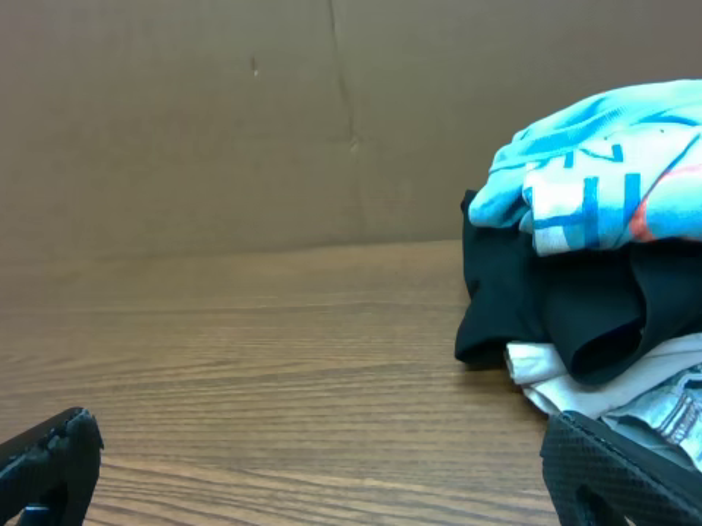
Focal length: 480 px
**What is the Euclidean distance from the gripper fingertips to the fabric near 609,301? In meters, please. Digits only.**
0.249

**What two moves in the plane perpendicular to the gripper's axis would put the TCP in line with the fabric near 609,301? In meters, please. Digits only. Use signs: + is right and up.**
0.168, -0.066

